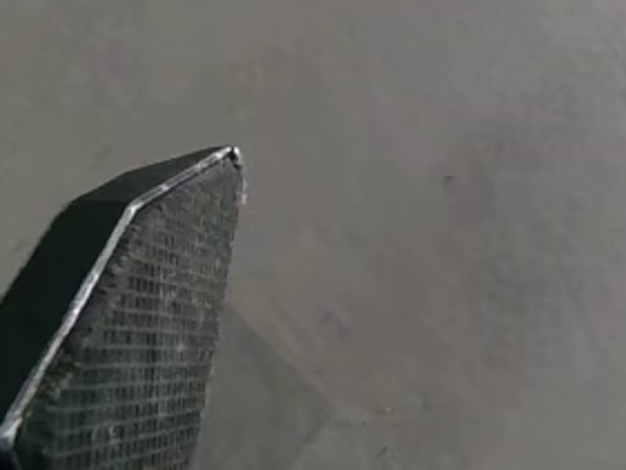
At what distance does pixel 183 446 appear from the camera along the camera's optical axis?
0.085 metres

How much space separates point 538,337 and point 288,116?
0.070m

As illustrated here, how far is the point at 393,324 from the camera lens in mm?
168

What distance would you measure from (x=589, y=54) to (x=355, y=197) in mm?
75

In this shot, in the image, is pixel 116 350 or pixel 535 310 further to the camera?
pixel 535 310

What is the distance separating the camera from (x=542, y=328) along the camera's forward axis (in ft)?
0.556

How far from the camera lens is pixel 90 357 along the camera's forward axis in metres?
0.068

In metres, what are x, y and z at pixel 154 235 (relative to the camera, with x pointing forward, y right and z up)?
(0.080, -0.013, 0.000)

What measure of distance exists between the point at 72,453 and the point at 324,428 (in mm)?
95

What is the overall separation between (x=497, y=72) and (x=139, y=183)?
136 mm

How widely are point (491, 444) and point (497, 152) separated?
64mm

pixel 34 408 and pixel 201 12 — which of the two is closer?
pixel 34 408

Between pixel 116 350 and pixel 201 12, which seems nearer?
pixel 116 350

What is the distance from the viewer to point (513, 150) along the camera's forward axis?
0.622 ft

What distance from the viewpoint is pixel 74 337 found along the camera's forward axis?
6.7cm

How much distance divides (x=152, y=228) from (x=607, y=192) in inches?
5.22

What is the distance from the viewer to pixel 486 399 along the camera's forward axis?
0.162 m

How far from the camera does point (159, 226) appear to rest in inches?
3.18

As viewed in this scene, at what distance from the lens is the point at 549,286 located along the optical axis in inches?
6.84

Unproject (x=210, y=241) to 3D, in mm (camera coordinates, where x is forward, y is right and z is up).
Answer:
(95, -10, 0)

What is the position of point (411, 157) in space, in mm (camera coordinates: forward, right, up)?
(187, 21, 17)
